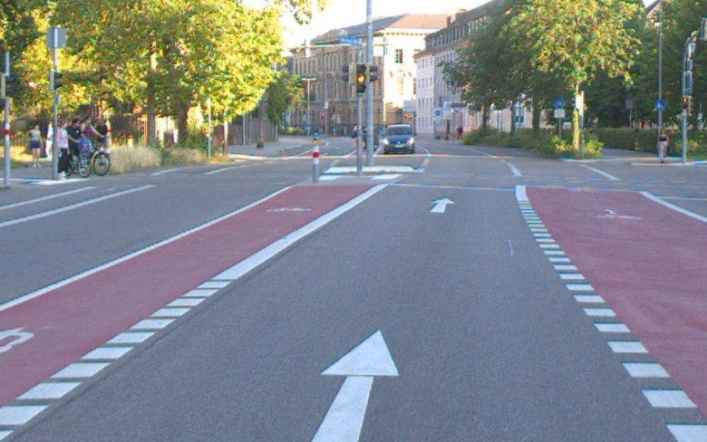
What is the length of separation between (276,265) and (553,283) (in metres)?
3.11

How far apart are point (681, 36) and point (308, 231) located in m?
61.1

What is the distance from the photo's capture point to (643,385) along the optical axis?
848 cm

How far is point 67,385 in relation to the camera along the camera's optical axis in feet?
28.1

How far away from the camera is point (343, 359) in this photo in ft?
31.0

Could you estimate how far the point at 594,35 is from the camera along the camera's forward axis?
2879 inches

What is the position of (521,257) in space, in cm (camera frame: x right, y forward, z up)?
(192, 1667, -40)

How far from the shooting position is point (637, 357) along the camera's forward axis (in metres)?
9.56

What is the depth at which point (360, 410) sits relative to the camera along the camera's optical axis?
782 cm

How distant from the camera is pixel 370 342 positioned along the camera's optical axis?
33.5 feet

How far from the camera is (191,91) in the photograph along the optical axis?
2482 inches

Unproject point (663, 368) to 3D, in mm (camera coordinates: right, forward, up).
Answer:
(1952, 9184, -889)

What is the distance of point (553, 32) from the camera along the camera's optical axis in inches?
2909

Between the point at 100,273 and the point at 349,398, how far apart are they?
735 cm

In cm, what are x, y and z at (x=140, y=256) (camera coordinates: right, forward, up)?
(-239, 1677, -38)
